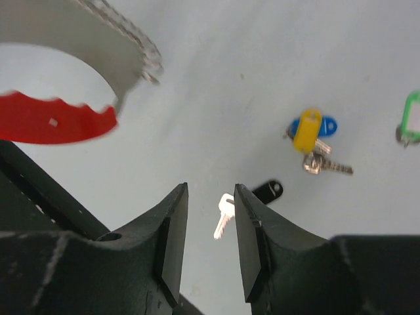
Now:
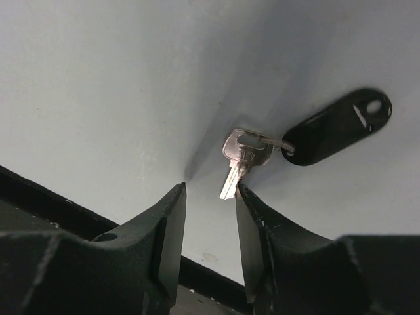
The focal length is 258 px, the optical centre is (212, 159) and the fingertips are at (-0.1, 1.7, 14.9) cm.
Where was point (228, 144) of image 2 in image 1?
[221, 201]
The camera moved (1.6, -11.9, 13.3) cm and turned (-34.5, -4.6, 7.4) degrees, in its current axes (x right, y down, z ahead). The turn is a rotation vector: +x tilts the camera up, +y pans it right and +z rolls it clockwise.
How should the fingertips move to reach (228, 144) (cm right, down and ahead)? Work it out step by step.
Same point in image 1: (221, 201)
Lens distortion: small
Corrected for the turn = (221, 201) rotated by (34.5, 4.6, -7.4) degrees = (239, 34)
Disparity in y = 34 − 144 = -110 px
Pixels from centre = 34 − 159 = -125 px
Depth = (focal length × move down − pixels from centre × move ahead) / disparity = (258 × (-11.9) − (-125) × 13.3) / (-110) = (-3070.2 − (-1662.5)) / (-110) = -1407.7 / (-110) = 12.8 cm
Right of the camera = (x − centre x) × depth / focal length = (228 − 212) × 12.8 / 258 = 0.8 cm
Down from the camera = (y − centre y) × depth / focal length = (144 − 159) × 12.8 / 258 = -0.7 cm
From the fingertips = (right, down, depth) − fingertips = (0.8, -0.7, 12.8) − (-0.1, 1.7, 14.9) = (0.9, -2.4, -2.1) cm
Between the fingers? no
